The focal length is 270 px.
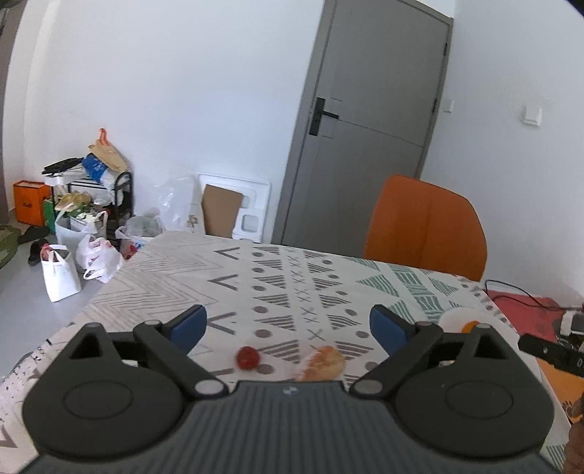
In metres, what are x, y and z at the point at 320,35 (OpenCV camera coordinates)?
(0.176, -1.225, 1.238)

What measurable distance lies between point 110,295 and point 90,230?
4.159 feet

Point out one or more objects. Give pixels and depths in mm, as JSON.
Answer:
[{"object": "patterned tablecloth", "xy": [189, 277], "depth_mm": 368}, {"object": "small red fruit", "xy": [248, 358], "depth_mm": 251}, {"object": "rack", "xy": [126, 177], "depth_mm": 1465}]

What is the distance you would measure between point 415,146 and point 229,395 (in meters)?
1.849

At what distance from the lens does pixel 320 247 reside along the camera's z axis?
1.829 m

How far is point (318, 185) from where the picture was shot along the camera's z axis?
1.655 m

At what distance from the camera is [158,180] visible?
5.191 feet

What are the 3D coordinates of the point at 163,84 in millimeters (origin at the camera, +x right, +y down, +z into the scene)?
(-769, -978, 1311)

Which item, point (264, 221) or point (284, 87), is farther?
point (264, 221)

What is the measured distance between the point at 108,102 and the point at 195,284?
1.734 metres

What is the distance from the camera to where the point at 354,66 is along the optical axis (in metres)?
1.335

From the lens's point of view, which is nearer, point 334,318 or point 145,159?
point 334,318

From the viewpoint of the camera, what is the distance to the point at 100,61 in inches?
45.54

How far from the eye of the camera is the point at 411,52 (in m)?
1.279

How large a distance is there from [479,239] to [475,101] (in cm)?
91.6

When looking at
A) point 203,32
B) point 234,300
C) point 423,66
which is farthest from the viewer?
point 423,66

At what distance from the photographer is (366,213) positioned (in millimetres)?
1743

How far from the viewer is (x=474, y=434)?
36mm
